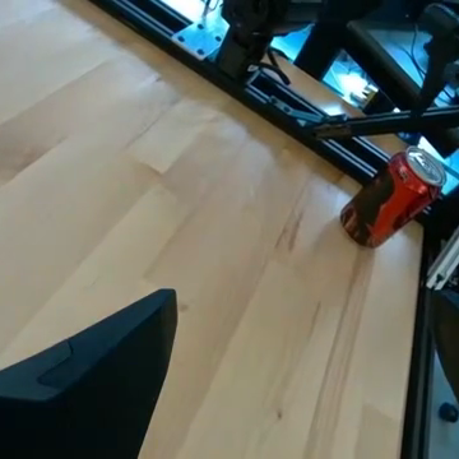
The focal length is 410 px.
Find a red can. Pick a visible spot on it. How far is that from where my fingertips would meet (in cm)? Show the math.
Where the fingertips would meet: pixel (302, 306), depth ~ 11.0 cm
Red can: pixel (385, 204), depth ~ 46.3 cm
Ahead = object depth - fingertip depth = 46.3 - 11.0 = 35.3 cm
Right of the fingertips ~ 12.7 cm
Down from the fingertips ~ -5.2 cm
Total distance = sqrt(ahead**2 + right**2 + down**2) = sqrt(35.3**2 + 12.7**2 + (-5.2)**2) = 37.9 cm
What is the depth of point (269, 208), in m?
0.479
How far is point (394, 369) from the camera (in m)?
0.432
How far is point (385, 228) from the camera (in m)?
0.486
